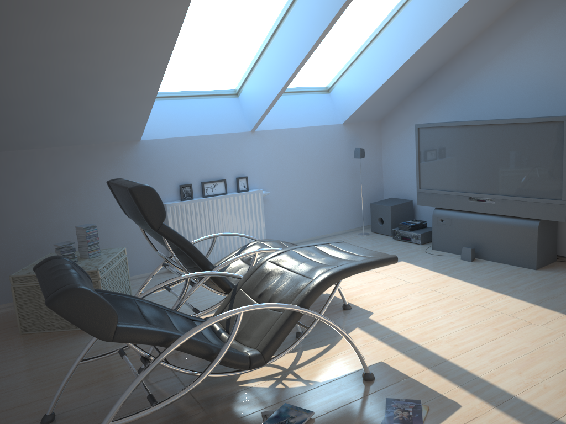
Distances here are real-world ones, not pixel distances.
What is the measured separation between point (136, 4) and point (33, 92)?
4.05ft

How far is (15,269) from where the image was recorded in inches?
189

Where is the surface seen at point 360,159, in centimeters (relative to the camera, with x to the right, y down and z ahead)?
(102, -70, 648)

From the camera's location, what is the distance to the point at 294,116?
6.29 metres

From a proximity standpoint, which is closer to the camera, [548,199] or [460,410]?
[460,410]

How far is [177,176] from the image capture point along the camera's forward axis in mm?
5507

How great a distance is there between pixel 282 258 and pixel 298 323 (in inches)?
20.5

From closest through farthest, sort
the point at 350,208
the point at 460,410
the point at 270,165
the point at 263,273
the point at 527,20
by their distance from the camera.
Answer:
1. the point at 460,410
2. the point at 263,273
3. the point at 527,20
4. the point at 270,165
5. the point at 350,208

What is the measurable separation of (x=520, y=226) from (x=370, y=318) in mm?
1997

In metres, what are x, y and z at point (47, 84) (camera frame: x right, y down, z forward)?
(-1.87, -1.01, 3.90)

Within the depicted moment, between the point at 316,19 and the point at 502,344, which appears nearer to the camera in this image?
the point at 502,344

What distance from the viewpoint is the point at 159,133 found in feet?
17.7

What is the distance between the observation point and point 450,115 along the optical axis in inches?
232

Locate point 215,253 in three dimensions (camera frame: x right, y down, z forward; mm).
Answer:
(-791, 488, 5726)

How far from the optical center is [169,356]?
3.48 m

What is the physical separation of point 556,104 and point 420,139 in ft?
4.60

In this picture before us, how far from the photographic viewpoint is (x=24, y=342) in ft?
12.9

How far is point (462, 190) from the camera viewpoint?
5303 millimetres

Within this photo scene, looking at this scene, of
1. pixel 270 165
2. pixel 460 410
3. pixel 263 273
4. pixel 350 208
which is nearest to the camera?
pixel 460 410

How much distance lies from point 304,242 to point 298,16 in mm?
2892

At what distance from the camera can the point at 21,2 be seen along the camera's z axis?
3061 mm

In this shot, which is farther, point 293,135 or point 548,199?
point 293,135

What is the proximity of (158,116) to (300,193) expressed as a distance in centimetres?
204
